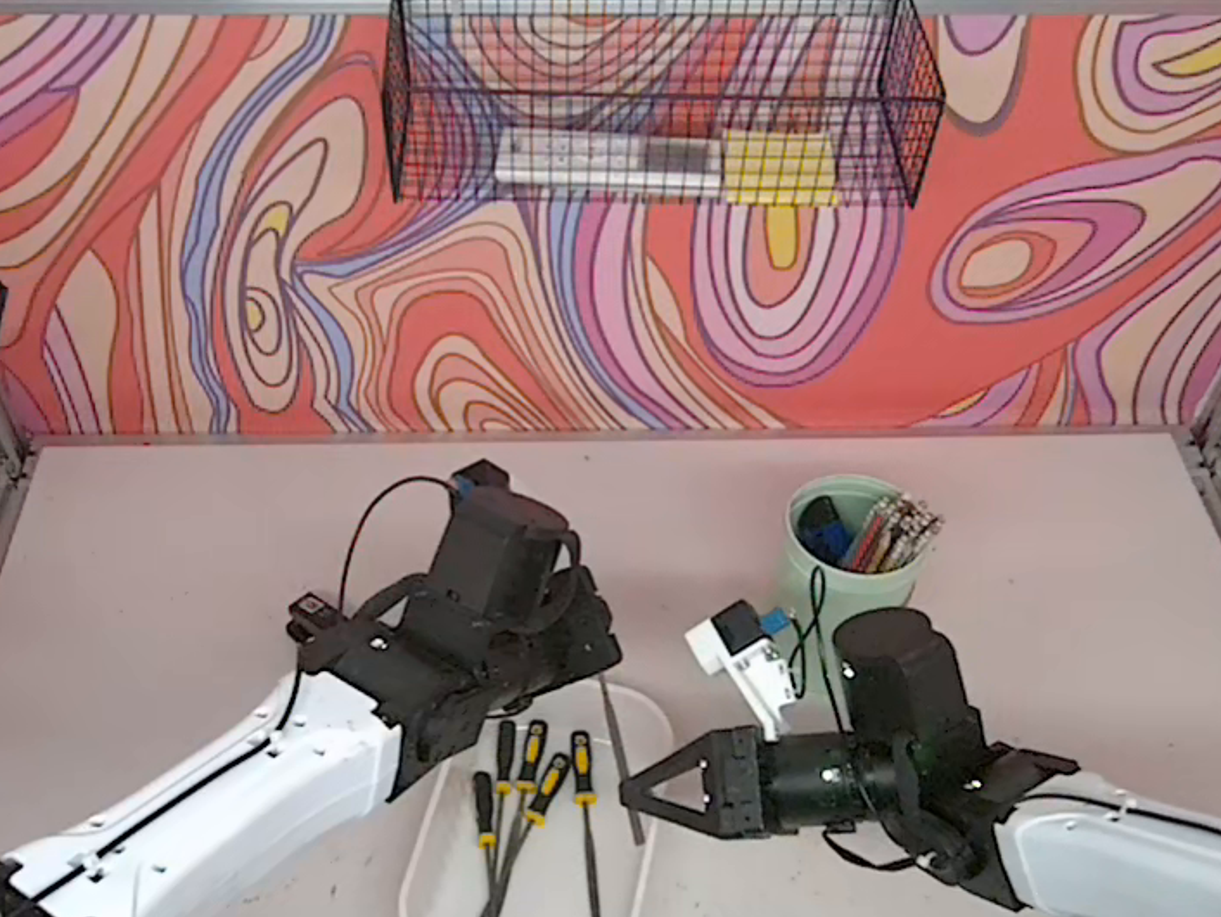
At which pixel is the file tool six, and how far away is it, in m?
(536, 815), 0.967 m
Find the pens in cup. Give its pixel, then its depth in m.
(889, 535), 0.920 m
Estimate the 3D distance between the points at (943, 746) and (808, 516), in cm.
32.8
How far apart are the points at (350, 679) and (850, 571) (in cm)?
46.2
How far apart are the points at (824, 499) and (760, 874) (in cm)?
29.4
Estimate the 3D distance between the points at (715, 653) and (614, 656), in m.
0.08
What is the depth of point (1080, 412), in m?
1.26
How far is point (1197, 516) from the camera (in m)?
1.19
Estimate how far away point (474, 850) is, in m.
0.96
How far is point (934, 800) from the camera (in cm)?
69.1
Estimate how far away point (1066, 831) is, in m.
0.62
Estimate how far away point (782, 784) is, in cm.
76.3
